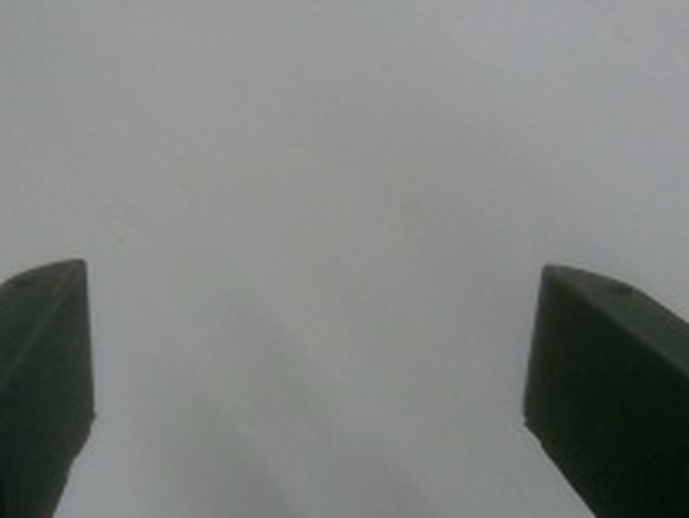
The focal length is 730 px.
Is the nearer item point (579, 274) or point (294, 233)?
point (579, 274)

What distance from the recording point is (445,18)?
253mm

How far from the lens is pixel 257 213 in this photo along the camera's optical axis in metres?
0.204

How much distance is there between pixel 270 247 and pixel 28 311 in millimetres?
120

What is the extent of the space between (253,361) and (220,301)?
0.019 m

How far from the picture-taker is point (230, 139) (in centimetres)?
21.5

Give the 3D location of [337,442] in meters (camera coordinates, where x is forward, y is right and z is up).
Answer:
(0.177, -0.002, -0.044)

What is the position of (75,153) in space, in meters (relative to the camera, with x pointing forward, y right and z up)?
(0.204, -0.078, 0.031)

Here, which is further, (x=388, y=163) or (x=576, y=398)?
(x=388, y=163)

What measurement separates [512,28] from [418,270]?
0.102 metres

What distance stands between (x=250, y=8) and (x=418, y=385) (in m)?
0.137

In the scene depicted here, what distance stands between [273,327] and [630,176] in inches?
4.66

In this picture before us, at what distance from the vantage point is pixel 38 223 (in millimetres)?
191

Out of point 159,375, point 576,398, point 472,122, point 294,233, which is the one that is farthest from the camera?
point 472,122

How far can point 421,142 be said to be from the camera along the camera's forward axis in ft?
0.737

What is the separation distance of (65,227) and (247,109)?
0.066 meters

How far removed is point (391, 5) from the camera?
252 millimetres

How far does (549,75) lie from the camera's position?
0.807 ft

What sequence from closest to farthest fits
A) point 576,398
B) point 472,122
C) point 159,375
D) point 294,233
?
point 576,398
point 159,375
point 294,233
point 472,122

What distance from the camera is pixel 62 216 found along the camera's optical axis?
19.3cm

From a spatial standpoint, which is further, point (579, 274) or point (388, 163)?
point (388, 163)

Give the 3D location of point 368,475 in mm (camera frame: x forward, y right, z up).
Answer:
(174, 5, -51)

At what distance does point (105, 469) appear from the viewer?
0.538 ft
